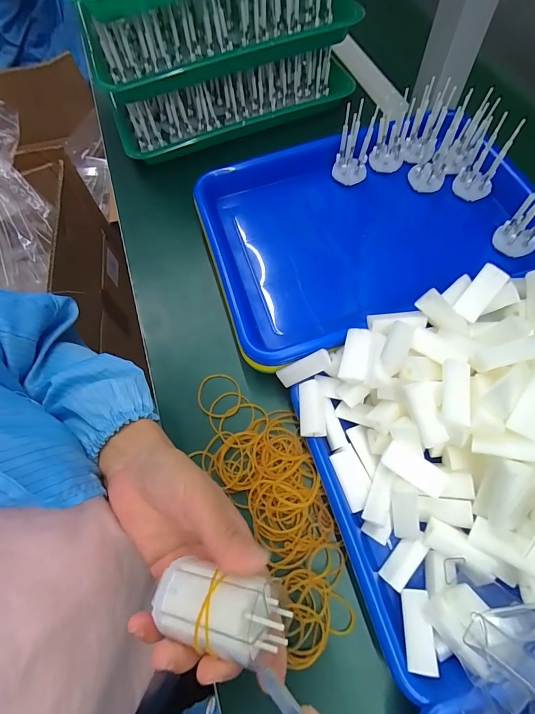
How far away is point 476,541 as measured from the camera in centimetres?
24.0

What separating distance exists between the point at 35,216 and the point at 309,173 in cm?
46.7

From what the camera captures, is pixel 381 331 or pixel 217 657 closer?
pixel 217 657

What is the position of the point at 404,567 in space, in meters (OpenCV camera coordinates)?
(0.100, 0.155, 0.253)

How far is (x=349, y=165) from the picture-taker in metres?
0.387

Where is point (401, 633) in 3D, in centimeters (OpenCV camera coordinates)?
(9.2, 19.0, 23.6)

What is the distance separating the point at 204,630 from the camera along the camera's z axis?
0.168 metres

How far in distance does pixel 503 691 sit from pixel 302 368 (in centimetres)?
23.7

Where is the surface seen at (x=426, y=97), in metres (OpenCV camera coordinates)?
(0.168, -0.275, 0.365)

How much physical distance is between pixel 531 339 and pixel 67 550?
33.1cm

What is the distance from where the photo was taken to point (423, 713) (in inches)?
8.31

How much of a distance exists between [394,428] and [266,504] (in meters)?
0.119

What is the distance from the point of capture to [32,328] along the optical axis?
286mm

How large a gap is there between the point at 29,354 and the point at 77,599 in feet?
0.618

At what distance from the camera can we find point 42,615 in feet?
0.592

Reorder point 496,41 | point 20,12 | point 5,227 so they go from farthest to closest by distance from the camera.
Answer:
point 20,12 → point 496,41 → point 5,227

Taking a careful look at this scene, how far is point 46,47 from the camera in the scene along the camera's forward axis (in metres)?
0.871

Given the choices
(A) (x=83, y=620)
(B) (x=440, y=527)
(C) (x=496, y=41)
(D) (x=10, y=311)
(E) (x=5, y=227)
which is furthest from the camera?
(C) (x=496, y=41)

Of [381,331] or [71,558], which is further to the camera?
[381,331]

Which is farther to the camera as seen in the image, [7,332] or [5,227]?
[5,227]

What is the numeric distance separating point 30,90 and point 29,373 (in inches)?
32.64

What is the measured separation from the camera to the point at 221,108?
506 mm

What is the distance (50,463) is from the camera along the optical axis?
0.654 ft
